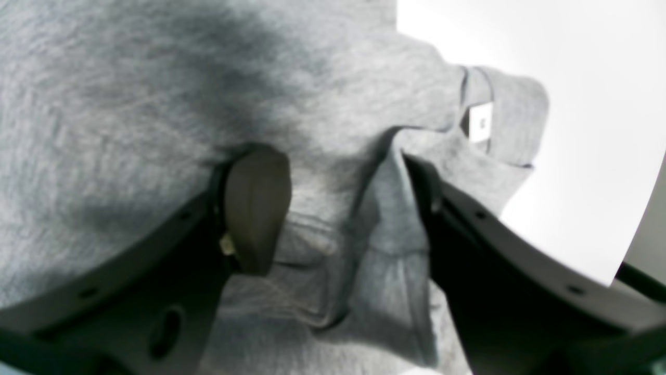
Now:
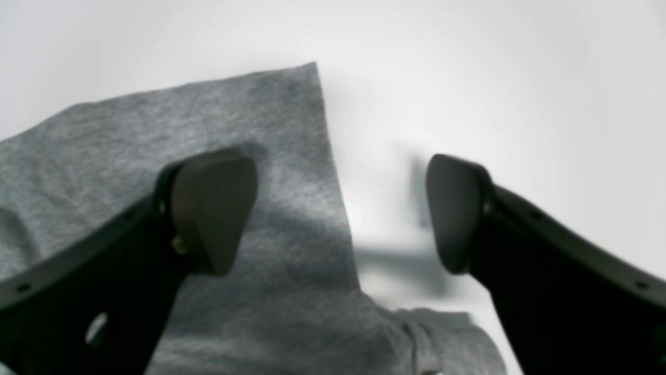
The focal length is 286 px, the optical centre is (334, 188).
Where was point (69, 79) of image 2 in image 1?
out of view
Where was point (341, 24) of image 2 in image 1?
out of view
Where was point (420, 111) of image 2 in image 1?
out of view
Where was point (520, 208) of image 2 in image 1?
on the gripper
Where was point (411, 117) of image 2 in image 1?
out of view
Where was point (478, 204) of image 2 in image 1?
on the gripper
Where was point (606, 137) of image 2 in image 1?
out of view
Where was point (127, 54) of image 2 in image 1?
out of view
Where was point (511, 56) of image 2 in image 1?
out of view
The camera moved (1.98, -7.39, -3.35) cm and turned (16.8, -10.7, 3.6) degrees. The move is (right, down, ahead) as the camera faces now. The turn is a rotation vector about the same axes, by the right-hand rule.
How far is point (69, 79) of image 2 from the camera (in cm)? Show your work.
Match in image 1: out of view, so can't triangulate
Estimated depth ≈ 14.3 cm
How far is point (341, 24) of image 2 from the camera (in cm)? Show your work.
Match in image 1: out of view, so can't triangulate
Estimated depth ≈ 15.2 cm
